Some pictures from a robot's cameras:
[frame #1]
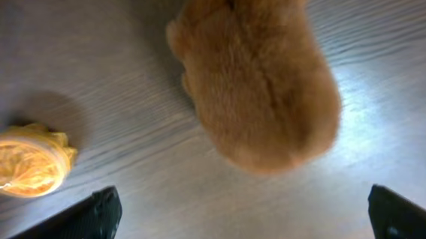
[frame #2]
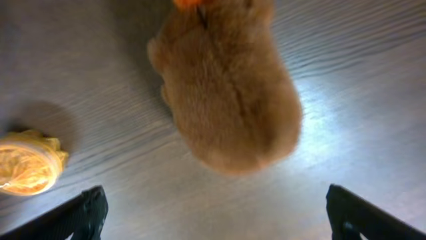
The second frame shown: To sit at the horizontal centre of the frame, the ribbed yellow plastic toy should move right.
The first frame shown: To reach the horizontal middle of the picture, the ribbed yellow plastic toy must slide right.
